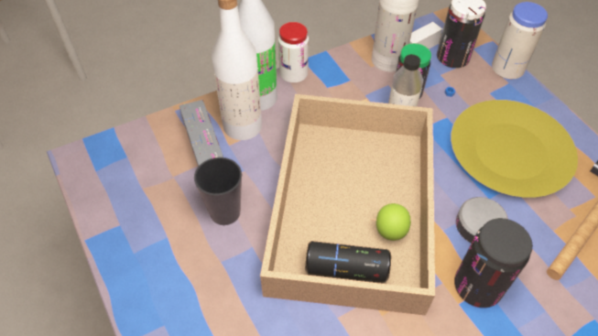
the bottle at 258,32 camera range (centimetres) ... 97.0
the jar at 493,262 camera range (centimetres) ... 75.5
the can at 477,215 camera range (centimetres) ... 92.8
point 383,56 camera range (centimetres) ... 116.5
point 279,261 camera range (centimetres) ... 91.2
